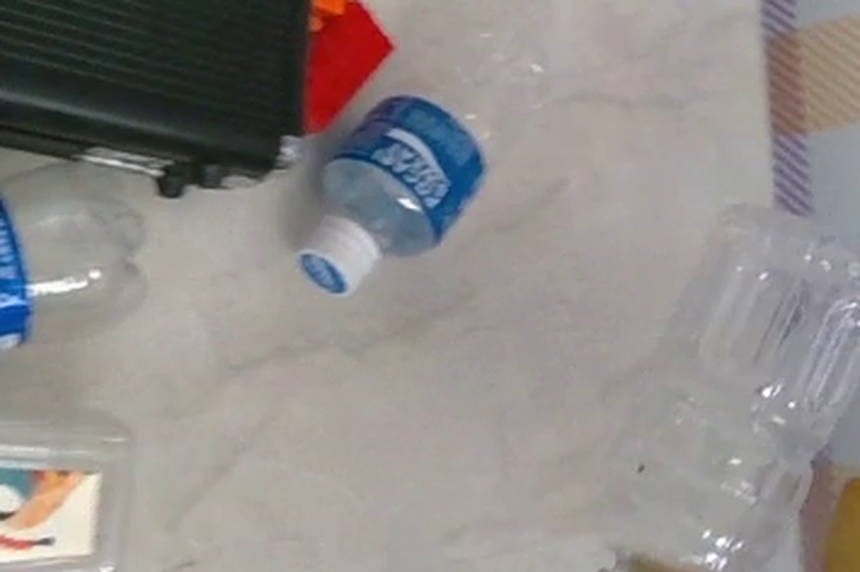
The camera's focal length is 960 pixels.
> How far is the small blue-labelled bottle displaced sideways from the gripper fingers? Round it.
right 1 cm
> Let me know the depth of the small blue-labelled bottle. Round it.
41 cm
